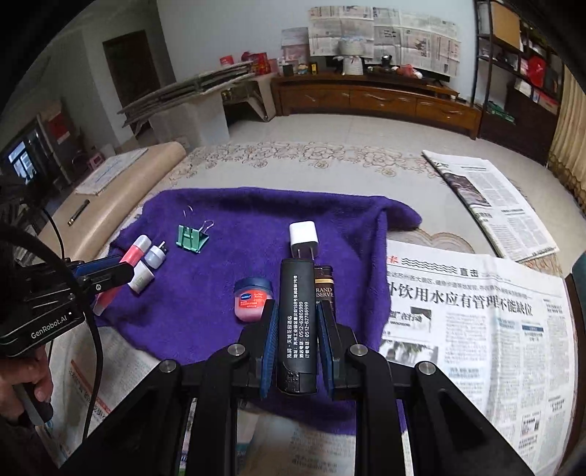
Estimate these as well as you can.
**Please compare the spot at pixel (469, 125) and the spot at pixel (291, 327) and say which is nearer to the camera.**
the spot at pixel (291, 327)

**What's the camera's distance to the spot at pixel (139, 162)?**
41.9 centimeters

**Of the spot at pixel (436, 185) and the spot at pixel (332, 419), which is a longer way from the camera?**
the spot at pixel (436, 185)

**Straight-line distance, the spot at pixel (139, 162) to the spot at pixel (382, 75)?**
177.8 centimeters

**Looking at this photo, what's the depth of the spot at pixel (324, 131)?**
144.9 centimeters

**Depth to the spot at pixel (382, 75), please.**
128.2 centimeters

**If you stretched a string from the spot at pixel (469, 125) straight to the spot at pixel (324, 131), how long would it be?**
128.9 centimeters

